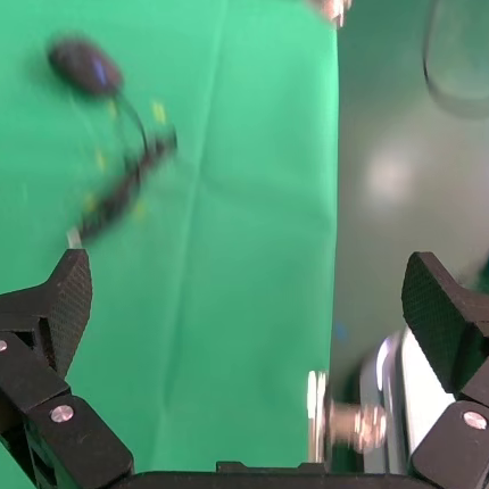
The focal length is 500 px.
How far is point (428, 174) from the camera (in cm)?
70.8
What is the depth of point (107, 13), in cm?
69.1
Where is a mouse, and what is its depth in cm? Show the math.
Location: (80, 61)
Edge pixels: (54, 43), (119, 90)
Size in pixels = √((119 - 54)² + (90 - 43)²) = 80 px
True size ≈ 10.2 cm
Depth = focal length · true size / size in pixels = 500 · 10.2 / 80 = 63.8 cm
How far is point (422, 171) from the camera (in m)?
0.710
